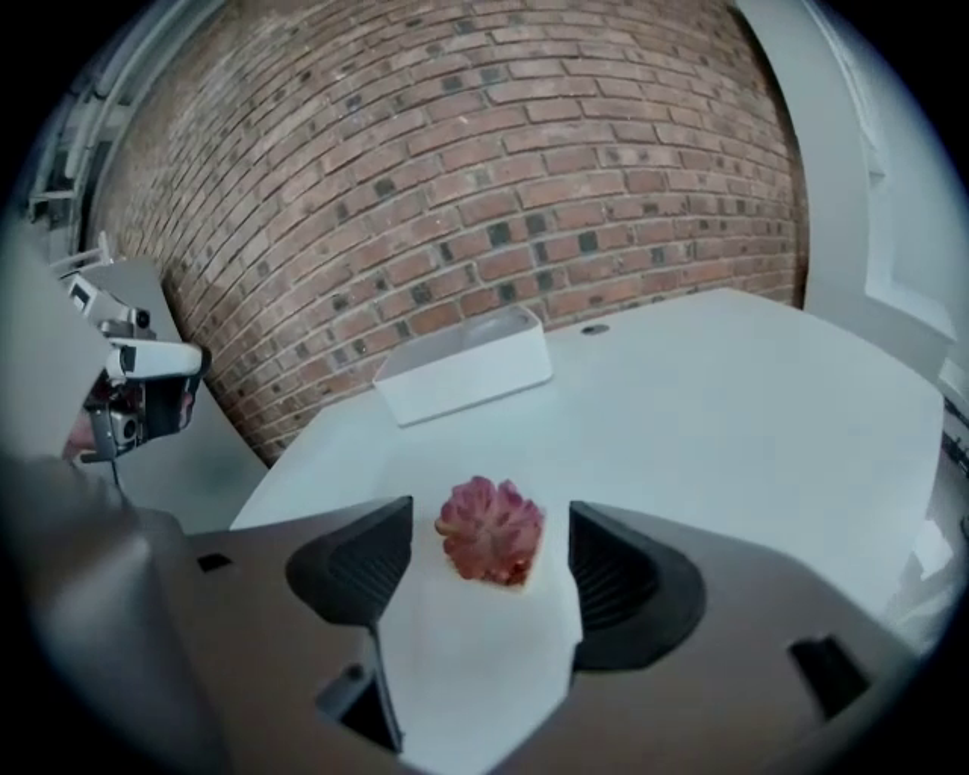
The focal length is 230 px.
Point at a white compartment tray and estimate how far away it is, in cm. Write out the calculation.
Position in the image: (462, 368)
Edge pixels: (378, 394), (546, 338)
Span in the image = √((546 - 378)² + (394 - 338)²) = 177 px
Physical span ≈ 25.1 cm
Distance = focal length × physical span / span in the image = 230 × 25.1 / 177 = 32.6 cm
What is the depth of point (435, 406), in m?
0.329
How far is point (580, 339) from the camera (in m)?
0.427
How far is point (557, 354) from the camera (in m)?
0.402
